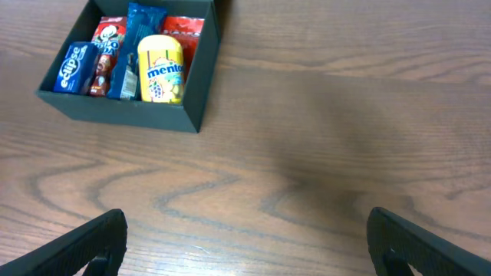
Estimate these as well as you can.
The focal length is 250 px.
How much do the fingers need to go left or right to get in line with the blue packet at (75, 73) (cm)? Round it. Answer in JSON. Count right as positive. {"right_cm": -22}
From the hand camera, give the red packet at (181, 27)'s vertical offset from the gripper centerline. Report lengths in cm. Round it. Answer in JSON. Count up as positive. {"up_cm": 7}
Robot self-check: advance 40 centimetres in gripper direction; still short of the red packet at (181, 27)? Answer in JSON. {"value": false}
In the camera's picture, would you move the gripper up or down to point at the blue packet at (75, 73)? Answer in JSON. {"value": "up"}
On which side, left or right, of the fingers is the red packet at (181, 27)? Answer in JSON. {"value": "left"}
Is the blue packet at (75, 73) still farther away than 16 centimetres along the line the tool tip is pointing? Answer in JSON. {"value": true}
